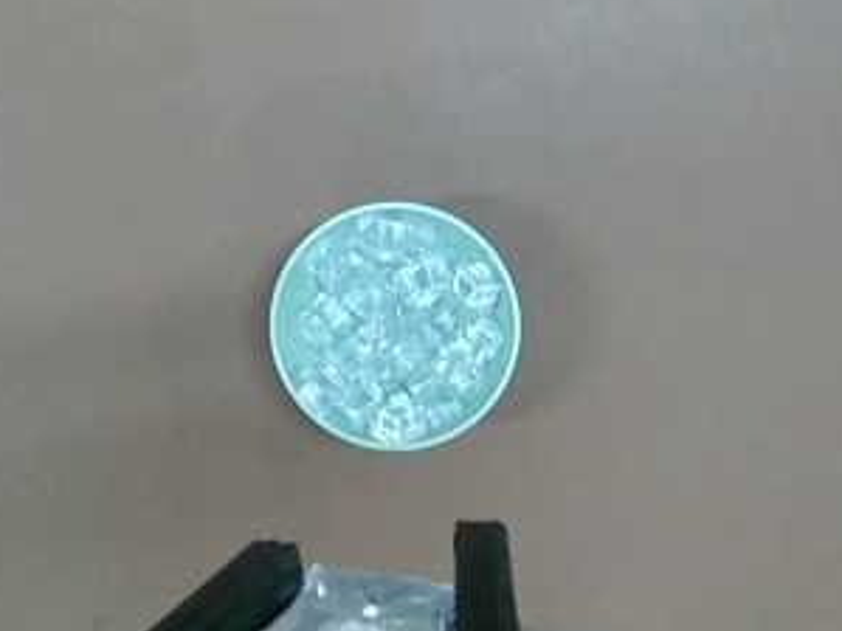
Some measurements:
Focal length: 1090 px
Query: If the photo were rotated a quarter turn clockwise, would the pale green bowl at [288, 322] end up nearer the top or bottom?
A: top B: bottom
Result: A: top
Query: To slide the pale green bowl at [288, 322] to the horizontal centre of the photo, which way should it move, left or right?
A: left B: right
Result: B: right
